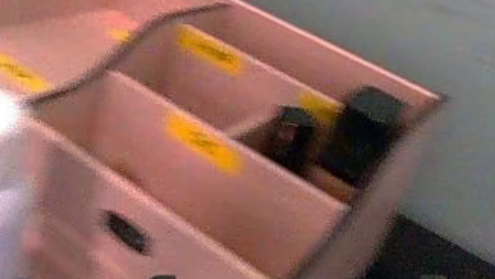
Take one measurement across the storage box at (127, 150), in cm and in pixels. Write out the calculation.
Real size ≈ 21.9 cm
Endpoints: (29, 270), (248, 4)
Size in the image = sqrt((248 - 29)^2 + (270 - 4)^2) = 345 px
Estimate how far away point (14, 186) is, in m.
0.219
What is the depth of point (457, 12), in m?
0.441
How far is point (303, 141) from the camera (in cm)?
31.9
